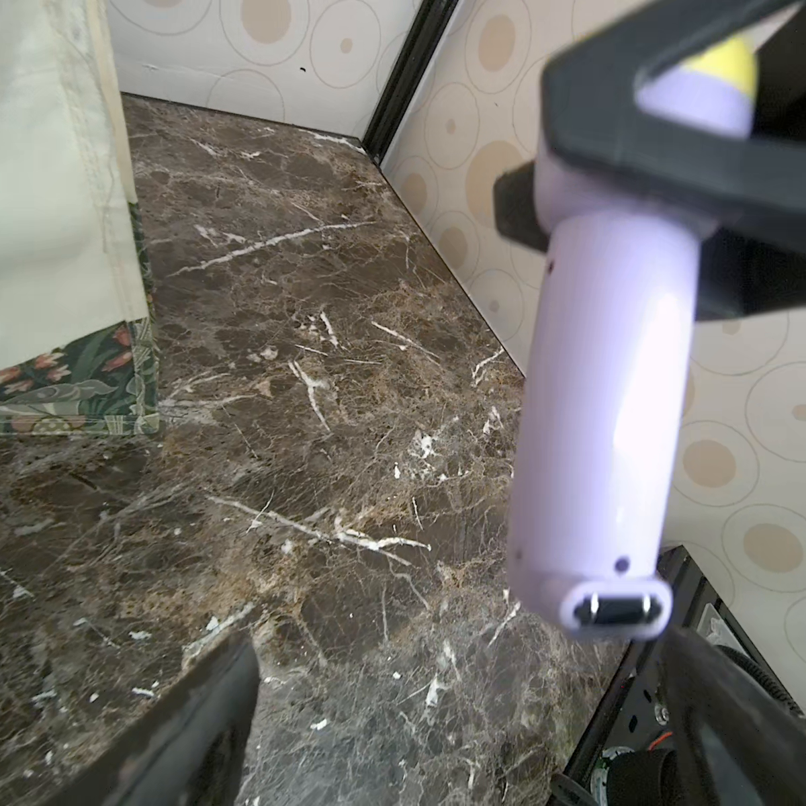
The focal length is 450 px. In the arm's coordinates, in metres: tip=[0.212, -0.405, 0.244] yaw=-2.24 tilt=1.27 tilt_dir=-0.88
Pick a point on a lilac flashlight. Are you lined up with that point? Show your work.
Lilac flashlight: at (607, 392)
Going straight down, the gripper lands at: (214, 767)
Offset right in the picture ≈ 0.002 m
Offset up in the picture ≈ 0.033 m
Picture right, in the arm's axes = (cos(yaw), sin(yaw)) = (cos(-2.24), sin(-2.24)) = (-0.620, -0.784)
Picture up, in the arm's axes = (-sin(yaw), cos(yaw)) = (0.784, -0.620)
Move = offset right * picture right + offset up * picture up = 0.002 * (-0.620, -0.784) + 0.033 * (0.784, -0.620) = (0.025, -0.022) m
Goal = tip + move = (0.212, -0.405) + (0.025, -0.022) = (0.237, -0.427) m
Distance to move = sqrt(0.025^2 + (-0.022)^2) = 0.033 m
Lined up (within 0.02 m)? 0.033 >= 0.02, so no
